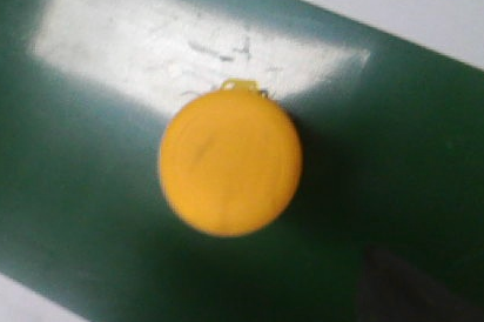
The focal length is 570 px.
the yellow button at (229, 156) est. width:
37 millimetres
